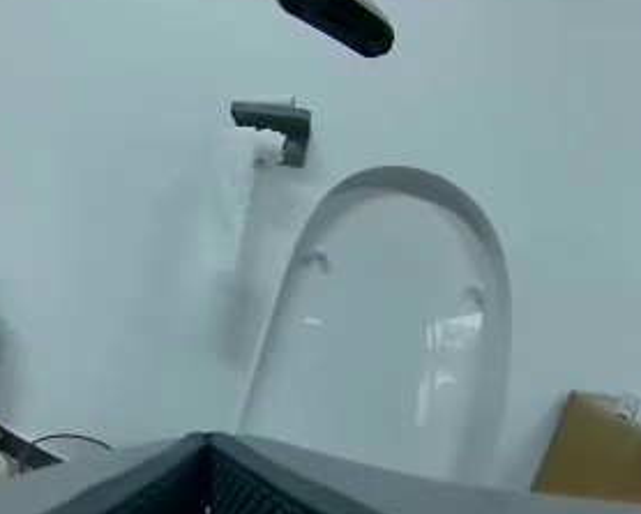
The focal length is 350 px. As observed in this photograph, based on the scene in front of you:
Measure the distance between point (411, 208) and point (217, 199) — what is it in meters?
0.346

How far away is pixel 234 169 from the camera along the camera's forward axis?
25.41 inches

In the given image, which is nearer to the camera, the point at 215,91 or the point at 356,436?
the point at 356,436

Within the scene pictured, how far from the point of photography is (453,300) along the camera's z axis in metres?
0.548

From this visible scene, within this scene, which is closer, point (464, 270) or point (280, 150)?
point (464, 270)

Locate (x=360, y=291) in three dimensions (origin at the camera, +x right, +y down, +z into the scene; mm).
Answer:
(61, 52, 540)

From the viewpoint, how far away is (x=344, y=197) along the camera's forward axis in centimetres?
55.6

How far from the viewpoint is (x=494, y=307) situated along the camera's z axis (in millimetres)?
539

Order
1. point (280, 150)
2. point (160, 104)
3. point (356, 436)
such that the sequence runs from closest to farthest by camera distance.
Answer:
point (356, 436)
point (280, 150)
point (160, 104)

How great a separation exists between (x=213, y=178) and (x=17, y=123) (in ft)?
2.408

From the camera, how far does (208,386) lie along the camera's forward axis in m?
0.729

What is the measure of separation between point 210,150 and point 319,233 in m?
0.387

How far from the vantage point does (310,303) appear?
52.8 centimetres

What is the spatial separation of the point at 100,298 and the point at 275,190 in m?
0.505

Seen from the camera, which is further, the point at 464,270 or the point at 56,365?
the point at 56,365

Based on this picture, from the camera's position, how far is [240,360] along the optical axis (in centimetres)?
73.5

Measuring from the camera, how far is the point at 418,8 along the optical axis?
79.6cm

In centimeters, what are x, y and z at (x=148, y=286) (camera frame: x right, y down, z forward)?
(-39.3, 7.2, 73.5)

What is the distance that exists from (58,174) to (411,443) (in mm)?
1005

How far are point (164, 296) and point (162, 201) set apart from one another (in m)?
0.227

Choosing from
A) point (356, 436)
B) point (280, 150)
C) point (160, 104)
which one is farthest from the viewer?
point (160, 104)

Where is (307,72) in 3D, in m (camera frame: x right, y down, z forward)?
(-0.010, -0.430, 0.777)

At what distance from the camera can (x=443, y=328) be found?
1.773 ft
